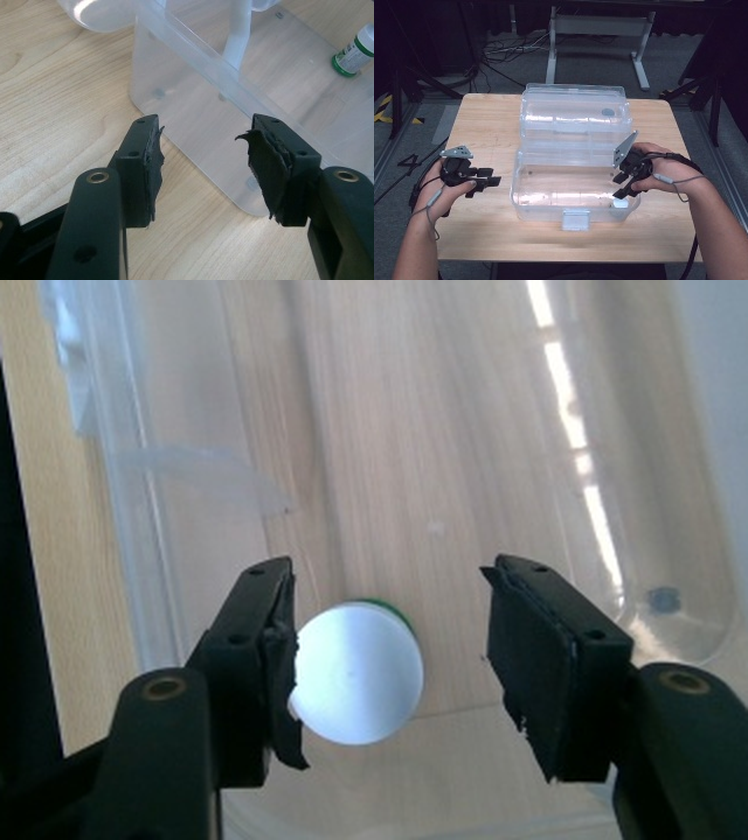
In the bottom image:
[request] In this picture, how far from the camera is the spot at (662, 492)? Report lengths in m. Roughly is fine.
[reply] 0.20 meters
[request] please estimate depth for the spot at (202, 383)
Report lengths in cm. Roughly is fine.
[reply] 21 centimeters
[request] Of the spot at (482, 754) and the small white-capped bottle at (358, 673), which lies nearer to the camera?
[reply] The small white-capped bottle at (358, 673)
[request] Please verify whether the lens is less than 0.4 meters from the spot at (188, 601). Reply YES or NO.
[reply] YES
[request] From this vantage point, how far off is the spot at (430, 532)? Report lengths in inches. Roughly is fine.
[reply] 8 inches
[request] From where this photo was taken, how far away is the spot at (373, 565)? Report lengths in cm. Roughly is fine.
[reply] 20 centimeters
